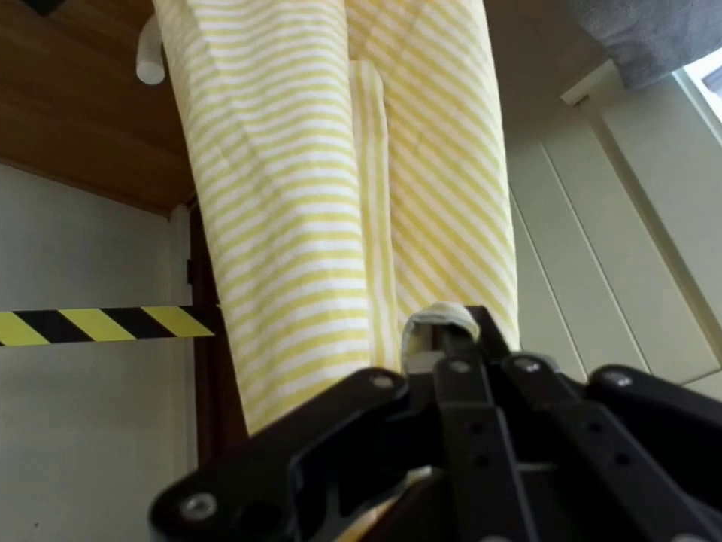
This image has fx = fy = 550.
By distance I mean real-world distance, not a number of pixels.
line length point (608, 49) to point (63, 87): 1.46 m
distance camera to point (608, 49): 0.82 m
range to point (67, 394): 1.56 m
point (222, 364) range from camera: 1.66 m
